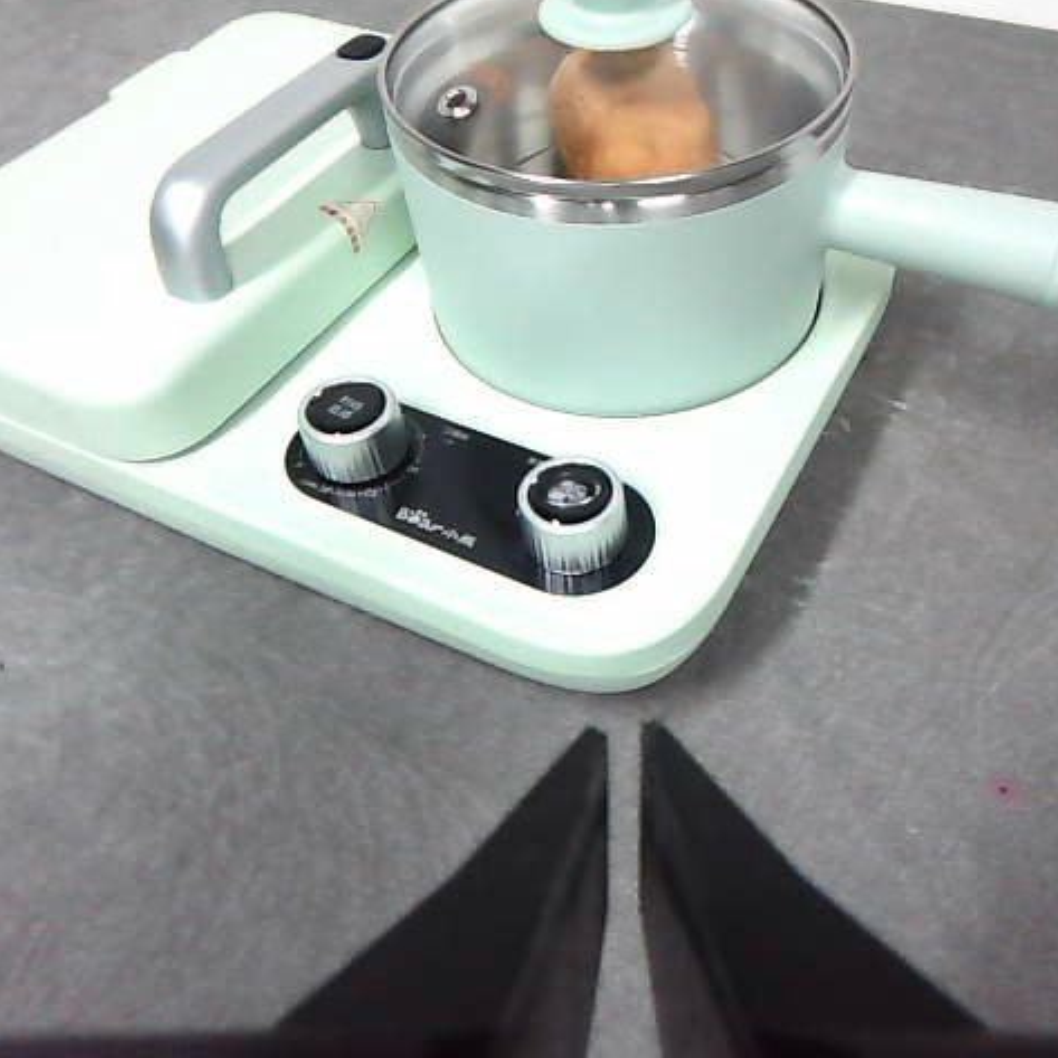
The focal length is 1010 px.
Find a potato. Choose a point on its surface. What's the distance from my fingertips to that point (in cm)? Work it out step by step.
Where the fingertips would meet: pixel (627, 759), depth ≈ 12.3 cm
Potato: pixel (629, 117), depth ≈ 33.5 cm
Ahead = object depth - fingertip depth = 33.5 - 12.3 = 21.2 cm
Right of the fingertips ≈ 0.2 cm
Down from the fingertips ≈ -16.2 cm
Total distance = √(ahead² + right² + down²) = √(21.2² + 0.2² + (-16.2)²) = 26.7 cm
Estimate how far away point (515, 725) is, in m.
0.34
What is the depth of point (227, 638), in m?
0.37
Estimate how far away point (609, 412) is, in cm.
35.5
